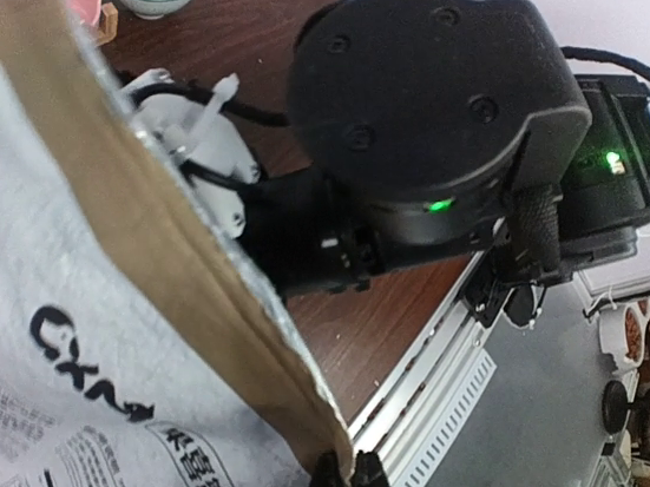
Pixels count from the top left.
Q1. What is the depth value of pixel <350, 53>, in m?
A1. Around 0.082 m.

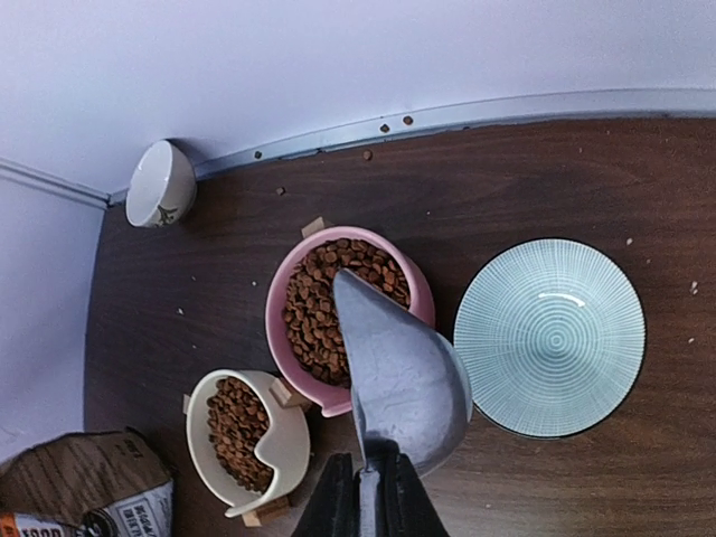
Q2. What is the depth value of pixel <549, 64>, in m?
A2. Around 0.236 m.

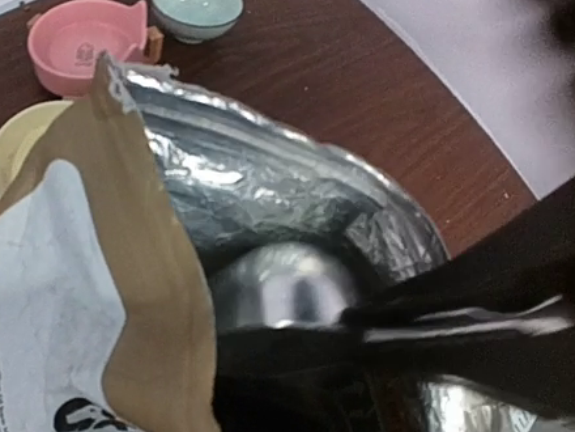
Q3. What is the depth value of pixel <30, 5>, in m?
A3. Around 0.469 m.

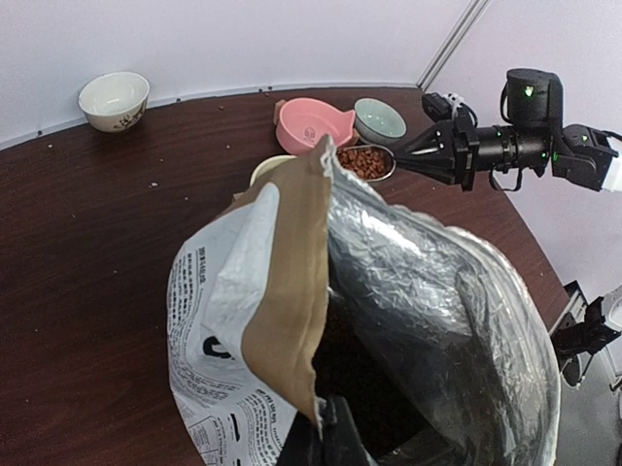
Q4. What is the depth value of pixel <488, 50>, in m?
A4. Around 0.679 m.

